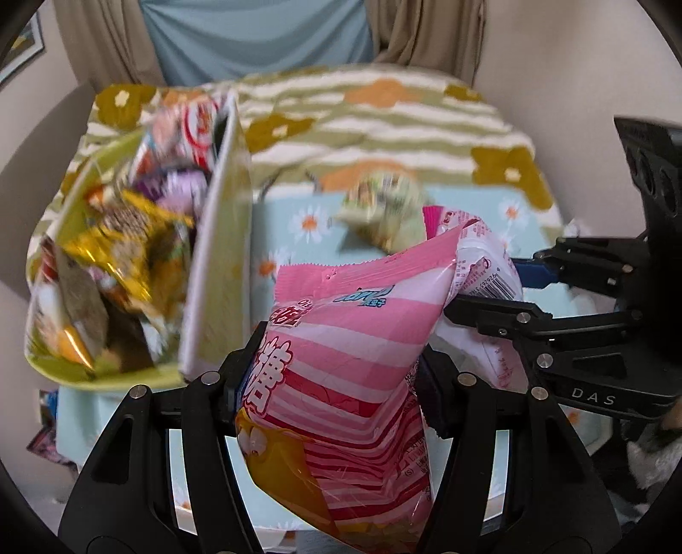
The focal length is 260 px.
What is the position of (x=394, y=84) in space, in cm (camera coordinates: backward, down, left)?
(-79.7, -67.2, -20.2)

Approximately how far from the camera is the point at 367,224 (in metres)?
0.257

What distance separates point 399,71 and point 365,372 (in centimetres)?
120.0

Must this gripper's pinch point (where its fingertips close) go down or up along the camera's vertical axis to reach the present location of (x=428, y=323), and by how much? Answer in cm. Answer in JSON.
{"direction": "up", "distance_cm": 1.8}

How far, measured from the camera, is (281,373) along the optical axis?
0.072 m

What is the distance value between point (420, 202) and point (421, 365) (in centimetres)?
18.8

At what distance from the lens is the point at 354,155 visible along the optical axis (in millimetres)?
630

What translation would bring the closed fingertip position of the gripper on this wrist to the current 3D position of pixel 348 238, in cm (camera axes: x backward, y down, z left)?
(-16.8, -6.4, -0.9)

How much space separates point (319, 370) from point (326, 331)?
0.012 metres

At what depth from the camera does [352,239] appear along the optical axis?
29.7cm

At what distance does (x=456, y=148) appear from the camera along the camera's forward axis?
0.646 metres

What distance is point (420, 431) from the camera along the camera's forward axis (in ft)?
0.243

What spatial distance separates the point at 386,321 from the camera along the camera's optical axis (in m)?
0.071

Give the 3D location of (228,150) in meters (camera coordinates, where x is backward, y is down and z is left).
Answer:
(-0.198, -0.099, 0.097)

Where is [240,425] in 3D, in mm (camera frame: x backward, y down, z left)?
(-63, 48, 30)

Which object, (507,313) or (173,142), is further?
(173,142)

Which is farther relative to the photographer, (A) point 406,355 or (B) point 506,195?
(B) point 506,195

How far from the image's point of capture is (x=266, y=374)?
0.241 feet

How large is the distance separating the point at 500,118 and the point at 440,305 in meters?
1.038

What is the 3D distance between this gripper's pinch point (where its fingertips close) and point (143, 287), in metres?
0.145

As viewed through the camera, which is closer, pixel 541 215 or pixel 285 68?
pixel 541 215

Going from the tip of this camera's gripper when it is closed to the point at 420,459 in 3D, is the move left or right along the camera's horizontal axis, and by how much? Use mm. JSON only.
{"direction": "right", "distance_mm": 28}

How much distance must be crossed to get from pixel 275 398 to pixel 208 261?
0.108 metres

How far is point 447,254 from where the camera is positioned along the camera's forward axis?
73mm

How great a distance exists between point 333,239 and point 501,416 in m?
0.258

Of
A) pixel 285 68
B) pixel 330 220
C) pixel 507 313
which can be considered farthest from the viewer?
pixel 285 68

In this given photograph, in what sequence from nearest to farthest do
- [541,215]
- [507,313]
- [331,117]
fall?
[507,313] → [541,215] → [331,117]
